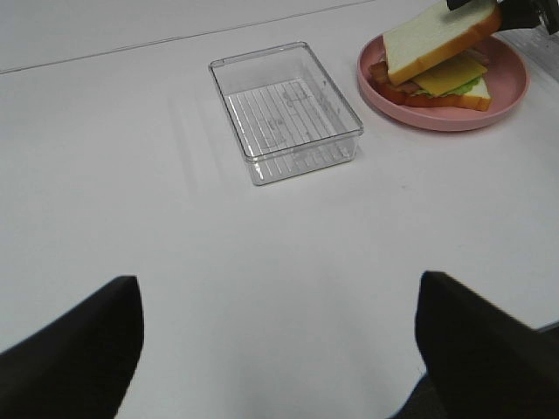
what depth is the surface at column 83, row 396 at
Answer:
around 87 millimeters
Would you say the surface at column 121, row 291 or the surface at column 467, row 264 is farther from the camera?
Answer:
the surface at column 467, row 264
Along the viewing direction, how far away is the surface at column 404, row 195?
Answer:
around 459 millimeters
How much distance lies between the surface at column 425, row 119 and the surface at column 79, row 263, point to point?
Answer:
around 404 millimeters
